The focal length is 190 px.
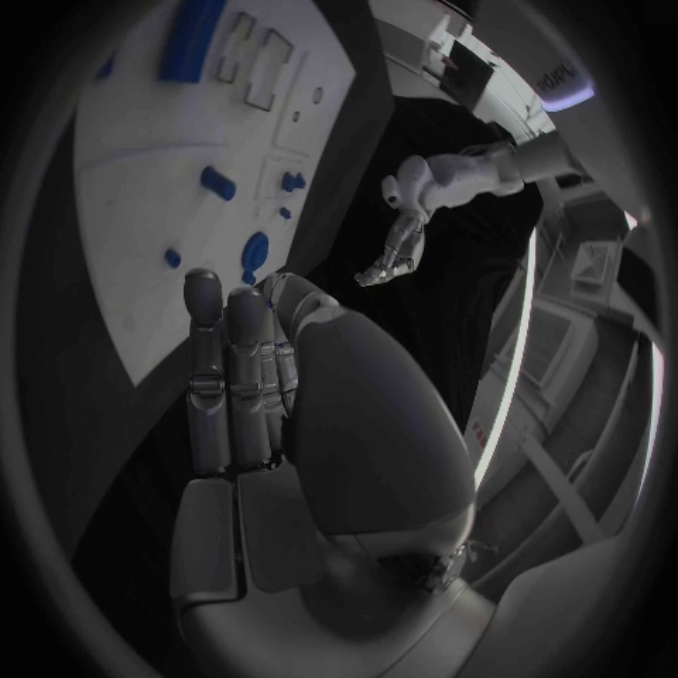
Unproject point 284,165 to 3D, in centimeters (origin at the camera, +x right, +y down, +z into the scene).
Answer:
(-7.4, -21.0, 24.0)

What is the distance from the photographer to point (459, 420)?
103.9cm

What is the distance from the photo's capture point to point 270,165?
0.214 metres

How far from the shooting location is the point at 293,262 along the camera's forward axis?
51.4 centimetres

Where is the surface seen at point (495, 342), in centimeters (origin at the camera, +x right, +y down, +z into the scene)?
(218.2, 4.4, 202.9)

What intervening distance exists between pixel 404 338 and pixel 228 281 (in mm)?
870

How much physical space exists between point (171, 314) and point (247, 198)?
0.522 feet

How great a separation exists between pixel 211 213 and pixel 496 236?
1615mm

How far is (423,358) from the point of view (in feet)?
3.193

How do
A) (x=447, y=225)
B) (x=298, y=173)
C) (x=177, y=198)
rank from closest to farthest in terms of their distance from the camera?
(x=177, y=198) → (x=298, y=173) → (x=447, y=225)

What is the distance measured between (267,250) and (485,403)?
2.783 meters

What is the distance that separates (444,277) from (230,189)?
1.113 meters

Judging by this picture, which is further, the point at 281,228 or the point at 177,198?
the point at 281,228

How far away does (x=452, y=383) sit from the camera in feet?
3.318

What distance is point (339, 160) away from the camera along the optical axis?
401 mm

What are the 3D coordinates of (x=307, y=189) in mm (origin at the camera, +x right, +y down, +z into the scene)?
(-54, -251, 355)

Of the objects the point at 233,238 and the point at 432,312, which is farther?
the point at 432,312

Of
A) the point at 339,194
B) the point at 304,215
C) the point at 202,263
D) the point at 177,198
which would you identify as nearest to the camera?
the point at 177,198

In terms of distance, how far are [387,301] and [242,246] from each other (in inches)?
31.23

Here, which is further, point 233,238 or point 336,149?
point 336,149

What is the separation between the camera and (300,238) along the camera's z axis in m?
0.470

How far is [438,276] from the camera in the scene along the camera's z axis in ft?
3.141

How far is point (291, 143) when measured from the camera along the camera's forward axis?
0.718ft
